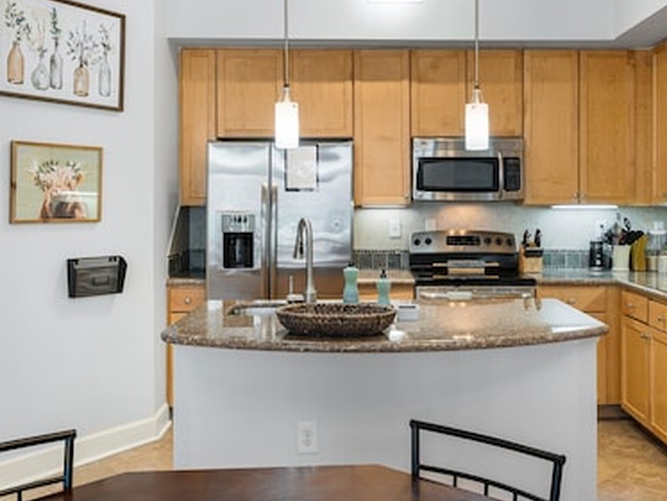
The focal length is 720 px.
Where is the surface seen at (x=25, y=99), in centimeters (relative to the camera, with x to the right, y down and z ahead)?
(-146, -73, 351)

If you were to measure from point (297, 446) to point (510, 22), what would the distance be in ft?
9.65

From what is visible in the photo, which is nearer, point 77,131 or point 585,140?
point 77,131

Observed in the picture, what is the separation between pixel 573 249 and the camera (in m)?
4.87

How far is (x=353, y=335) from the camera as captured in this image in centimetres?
239

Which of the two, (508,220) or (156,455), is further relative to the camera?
(508,220)

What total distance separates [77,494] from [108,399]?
258 centimetres

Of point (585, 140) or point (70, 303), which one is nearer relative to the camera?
point (70, 303)

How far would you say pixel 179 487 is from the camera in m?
1.51

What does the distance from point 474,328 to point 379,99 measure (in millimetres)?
2396

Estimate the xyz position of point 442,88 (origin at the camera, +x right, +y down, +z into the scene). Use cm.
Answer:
(70, -104, 450)

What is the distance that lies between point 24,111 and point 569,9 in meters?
3.14

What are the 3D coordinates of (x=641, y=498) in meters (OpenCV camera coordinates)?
(1.40, 1.12, 3.25)

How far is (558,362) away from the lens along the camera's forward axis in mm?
2599

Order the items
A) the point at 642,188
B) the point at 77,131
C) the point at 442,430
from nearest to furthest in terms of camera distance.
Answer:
the point at 442,430 < the point at 77,131 < the point at 642,188

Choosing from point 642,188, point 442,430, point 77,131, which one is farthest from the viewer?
point 642,188

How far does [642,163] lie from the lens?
440 centimetres

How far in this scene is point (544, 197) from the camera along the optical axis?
451 centimetres

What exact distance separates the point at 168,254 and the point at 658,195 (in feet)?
9.76

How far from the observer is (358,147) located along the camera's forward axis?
179 inches

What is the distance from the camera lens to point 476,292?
14.1ft

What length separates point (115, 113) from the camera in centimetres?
389

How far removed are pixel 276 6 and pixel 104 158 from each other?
4.57 feet
